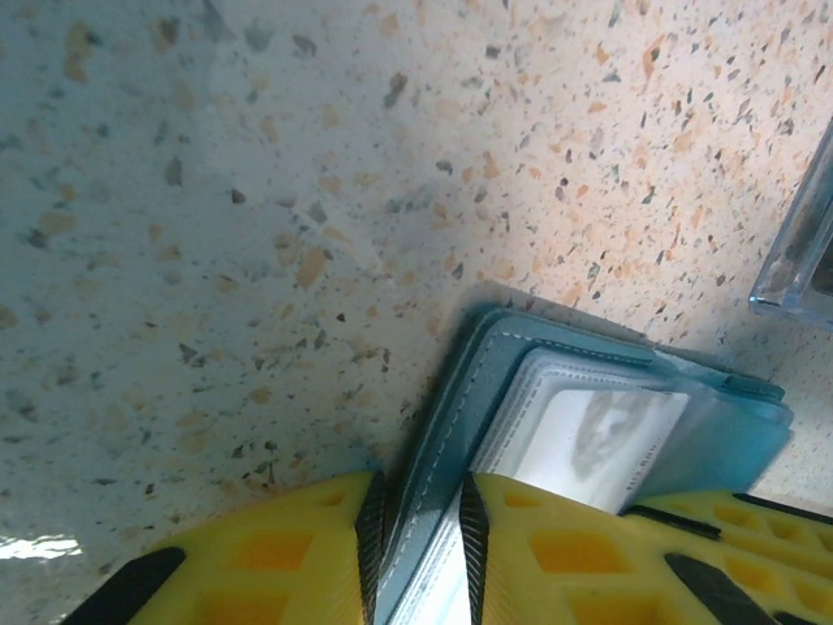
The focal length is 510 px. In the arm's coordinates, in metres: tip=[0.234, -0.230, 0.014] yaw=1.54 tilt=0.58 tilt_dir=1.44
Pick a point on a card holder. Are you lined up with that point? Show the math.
Card holder: at (482, 378)
Spot straight below the gripper: (422, 496)
Gap right in the image ≈ 0.012 m
Gap up in the image ≈ 0.022 m
Image right, in the arm's axes = (cos(yaw), sin(yaw)) = (cos(1.54), sin(1.54)) = (0.031, 1.000)
Image up, in the arm's axes = (-sin(yaw), cos(yaw)) = (-1.000, 0.031)
Move = gap right · image right + gap up · image up = 0.012 · (0.031, 1.000) + 0.022 · (-1.000, 0.031) = (-0.022, 0.013) m
Goal = tip + move = (0.234, -0.230) + (-0.022, 0.013) = (0.212, -0.217) m
Length of the move = √((-0.022)² + 0.013²) = 0.026 m
Lined up (within 0.02 m)? 0.026 ≥ 0.02, so no
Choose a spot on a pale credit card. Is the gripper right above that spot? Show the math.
Pale credit card: at (592, 436)
Spot straight below the gripper: (422, 496)
Gap right in the image ≈ 0.041 m
Gap up in the image ≈ -0.003 m
Image right, in the arm's axes = (cos(yaw), sin(yaw)) = (cos(1.54), sin(1.54)) = (0.031, 1.000)
Image up, in the arm's axes = (-sin(yaw), cos(yaw)) = (-1.000, 0.031)
Move = gap right · image right + gap up · image up = 0.041 · (0.031, 1.000) + (-0.003) · (-1.000, 0.031) = (0.004, 0.041) m
Goal = tip + move = (0.234, -0.230) + (0.004, 0.041) = (0.238, -0.189) m
Length of the move = √(0.004² + 0.041²) = 0.041 m
Lined up (within 0.02 m)? 0.041 ≥ 0.02, so no
